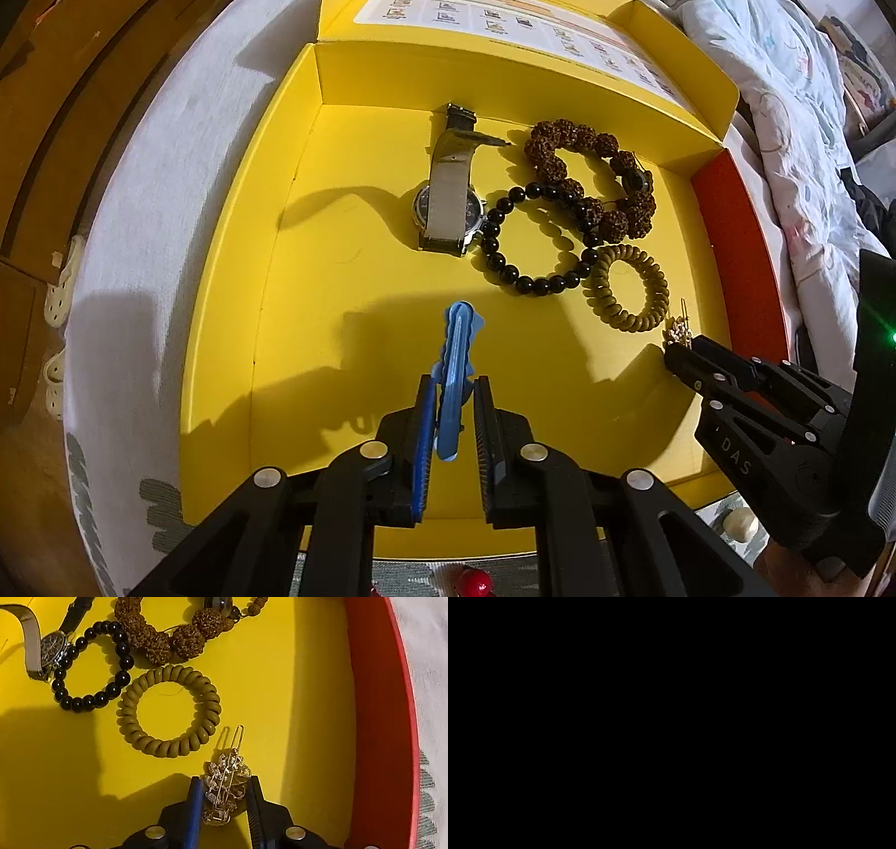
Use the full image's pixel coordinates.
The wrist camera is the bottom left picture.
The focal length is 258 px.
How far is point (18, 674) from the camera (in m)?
0.167
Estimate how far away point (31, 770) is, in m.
0.136
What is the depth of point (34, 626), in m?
0.136
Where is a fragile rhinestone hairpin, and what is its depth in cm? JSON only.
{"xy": [224, 786], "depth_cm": 12.7}
